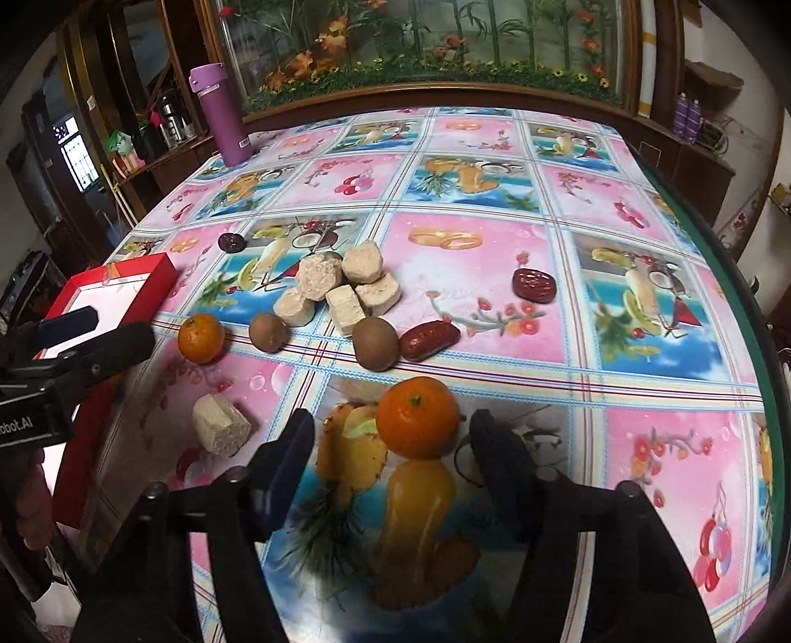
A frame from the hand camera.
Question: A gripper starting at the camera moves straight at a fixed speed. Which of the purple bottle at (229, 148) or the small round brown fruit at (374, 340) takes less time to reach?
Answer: the small round brown fruit

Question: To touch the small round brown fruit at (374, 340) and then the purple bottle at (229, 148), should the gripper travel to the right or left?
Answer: left

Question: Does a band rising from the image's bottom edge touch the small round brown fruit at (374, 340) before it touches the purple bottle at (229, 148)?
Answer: yes

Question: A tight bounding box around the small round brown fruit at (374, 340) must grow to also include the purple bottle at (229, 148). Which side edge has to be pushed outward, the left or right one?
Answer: left

